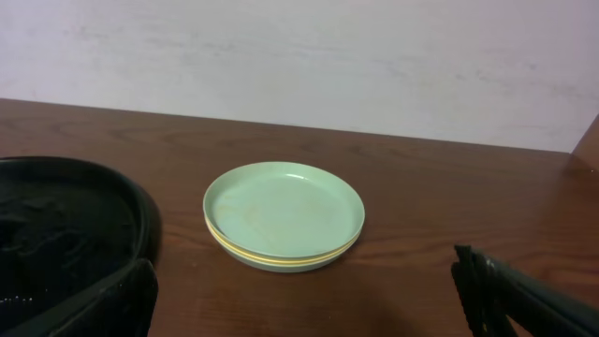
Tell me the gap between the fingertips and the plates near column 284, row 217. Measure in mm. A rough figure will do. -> Approximately 269 mm.
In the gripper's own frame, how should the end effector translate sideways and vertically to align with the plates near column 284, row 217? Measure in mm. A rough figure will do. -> Left 17 mm / down 134 mm.
